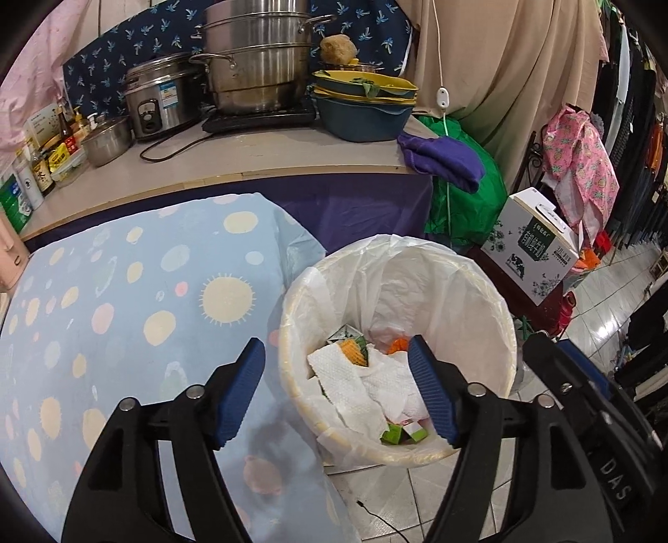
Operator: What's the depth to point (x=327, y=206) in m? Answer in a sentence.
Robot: In camera coordinates, point (x=327, y=206) has a depth of 0.598m.
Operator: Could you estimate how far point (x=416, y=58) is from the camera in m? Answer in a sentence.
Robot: From the look of it, point (x=416, y=58) is 0.605m from the camera.
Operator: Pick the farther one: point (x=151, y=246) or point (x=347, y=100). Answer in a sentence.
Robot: Between point (x=151, y=246) and point (x=347, y=100), the object deeper in the scene is point (x=347, y=100).
